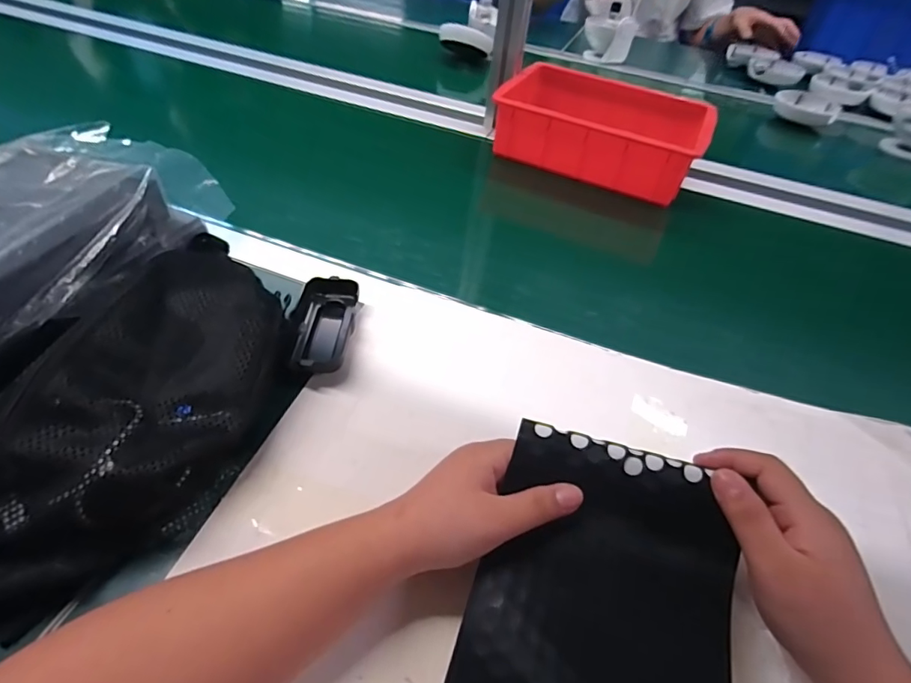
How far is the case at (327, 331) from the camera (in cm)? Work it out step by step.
Opposite edges: (332, 276), (312, 373)
Physical span ≈ 8.8 cm
Span in the image = √((332 − 312)² + (373 − 276)²) = 99 px
Focal length ≈ 480 px
Distance from the camera = focal length × physical span / span in the image = 480 × 8.8 / 99 = 42.7 cm
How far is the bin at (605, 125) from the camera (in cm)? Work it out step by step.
Opposite edges: (492, 100), (705, 153)
Physical span ≈ 33.0 cm
Span in the image = √((705 − 492)² + (153 − 100)²) = 219 px
Distance from the camera = focal length × physical span / span in the image = 480 × 33.0 / 219 = 72.3 cm
